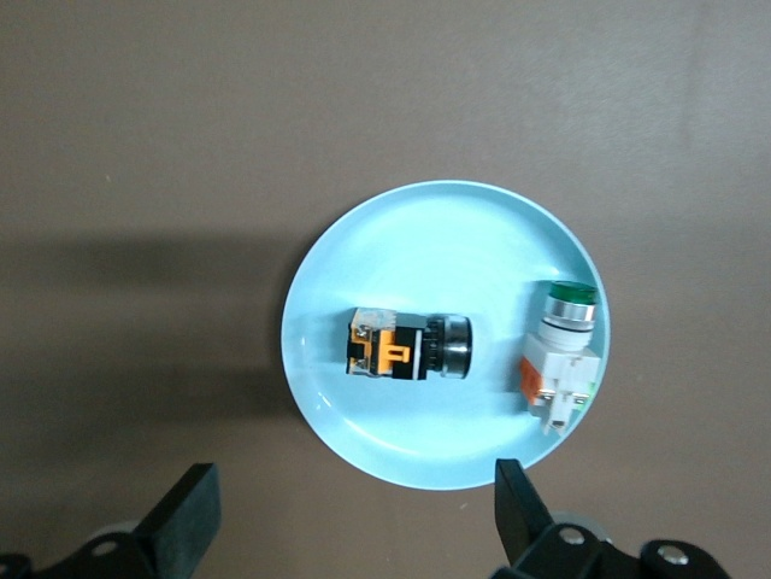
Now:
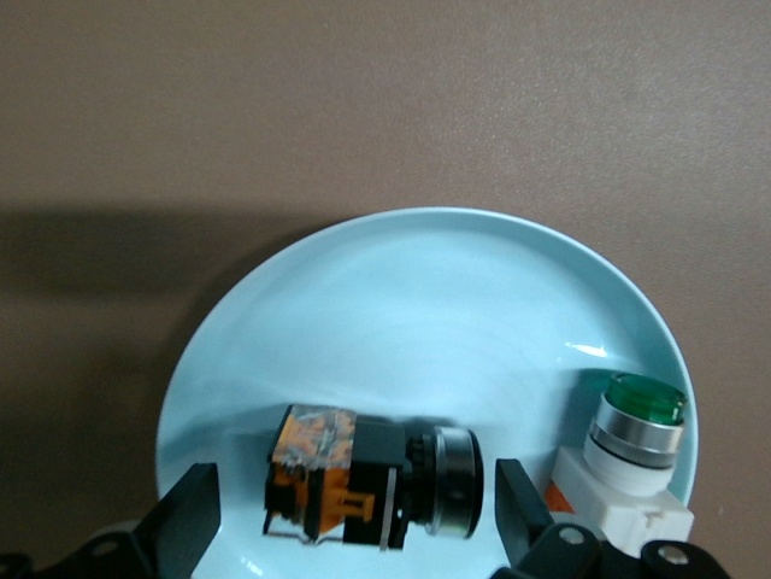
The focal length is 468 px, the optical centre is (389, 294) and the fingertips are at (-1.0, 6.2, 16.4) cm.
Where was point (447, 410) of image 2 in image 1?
[453, 309]
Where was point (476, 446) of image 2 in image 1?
[469, 325]
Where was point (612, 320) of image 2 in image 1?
[554, 249]
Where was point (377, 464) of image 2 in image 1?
[410, 328]
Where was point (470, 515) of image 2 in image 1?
[464, 363]
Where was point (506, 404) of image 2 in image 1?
[490, 304]
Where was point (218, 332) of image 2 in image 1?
[312, 264]
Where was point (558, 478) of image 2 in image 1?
[525, 351]
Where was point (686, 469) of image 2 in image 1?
[602, 339]
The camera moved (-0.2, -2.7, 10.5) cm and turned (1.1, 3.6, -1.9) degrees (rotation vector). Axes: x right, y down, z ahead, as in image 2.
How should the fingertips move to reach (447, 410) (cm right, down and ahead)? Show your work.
Match in image 1: (453, 309)
Lens distortion: small
Without the rotation = (453, 309) rotated by (-1.1, -3.6, 1.9) degrees = (423, 319)
Parallax in y = 319 - 410 = -91 px
Pixels from centre = 319 - 294 = 25 px
Depth = (focal length · move down - pixels from centre · move ahead) / parallax = (468 · (-2.7) - 25 · 10.5) / (-91) = (-1263.6 - 262.5) / (-91) = -1526.1 / (-91) = 16.8 cm
Right of the camera = (x - centre x) · depth / focal length = (447 - 389) · 16.8 / 468 = 2.1 cm
Down from the camera = (y - centre y) · depth / focal length = (410 - 294) · 16.8 / 468 = 4.2 cm
From the fingertips = (right, down, depth) - fingertips = (2.1, 4.2, 16.8) - (-1.0, 6.2, 16.4) = (3.1, -2.0, 0.4) cm
Between the fingers? no
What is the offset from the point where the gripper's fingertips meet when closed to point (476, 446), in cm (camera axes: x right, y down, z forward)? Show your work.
Match in image 1: (469, 325)
Lens distortion: small
Without the rotation = (469, 325) rotated by (-1.1, -3.6, 1.9) degrees = (438, 336)
Parallax in y = 336 - 446 = -110 px
Pixels from centre = 336 - 294 = 42 px
Depth = (focal length · move down - pixels from centre · move ahead) / parallax = (468 · (-2.7) - 42 · 10.5) / (-110) = (-1263.6 - 441) / (-110) = -1704.6 / (-110) = 15.5 cm
Right of the camera = (x - centre x) · depth / focal length = (476 - 389) · 15.5 / 468 = 2.9 cm
Down from the camera = (y - centre y) · depth / focal length = (446 - 294) · 15.5 / 468 = 5.0 cm
From the fingertips = (right, down, depth) - fingertips = (2.9, 5.0, 15.5) - (-1.0, 6.2, 16.4) = (3.9, -1.2, -0.9) cm
Between the fingers? maybe
